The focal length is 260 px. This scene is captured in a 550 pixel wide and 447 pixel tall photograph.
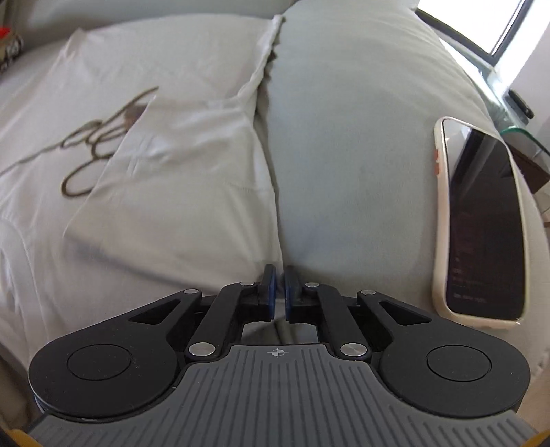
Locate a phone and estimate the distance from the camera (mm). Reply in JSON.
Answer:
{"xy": [481, 224], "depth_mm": 136}

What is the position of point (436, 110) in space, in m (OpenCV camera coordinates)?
(0.143, -0.102, 0.186)

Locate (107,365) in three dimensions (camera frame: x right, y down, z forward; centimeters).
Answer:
(-4.3, 3.5, 4.5)

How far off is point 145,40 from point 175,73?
17.4 centimetres

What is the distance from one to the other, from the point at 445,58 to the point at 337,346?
0.39 meters

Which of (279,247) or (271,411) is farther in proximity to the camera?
(279,247)

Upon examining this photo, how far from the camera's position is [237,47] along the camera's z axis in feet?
1.06

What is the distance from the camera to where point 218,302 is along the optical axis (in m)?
0.08

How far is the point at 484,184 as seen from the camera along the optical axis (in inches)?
5.83

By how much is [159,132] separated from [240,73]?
15.8 centimetres

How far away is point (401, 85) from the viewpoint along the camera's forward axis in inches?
7.98

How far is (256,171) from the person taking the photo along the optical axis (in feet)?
0.65

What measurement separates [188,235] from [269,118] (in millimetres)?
142

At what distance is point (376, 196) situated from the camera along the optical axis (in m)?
0.16

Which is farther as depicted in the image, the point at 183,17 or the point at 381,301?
the point at 183,17

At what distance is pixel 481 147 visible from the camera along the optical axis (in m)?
0.16

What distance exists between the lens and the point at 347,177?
175 millimetres

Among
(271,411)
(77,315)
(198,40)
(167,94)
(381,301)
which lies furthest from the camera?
(198,40)
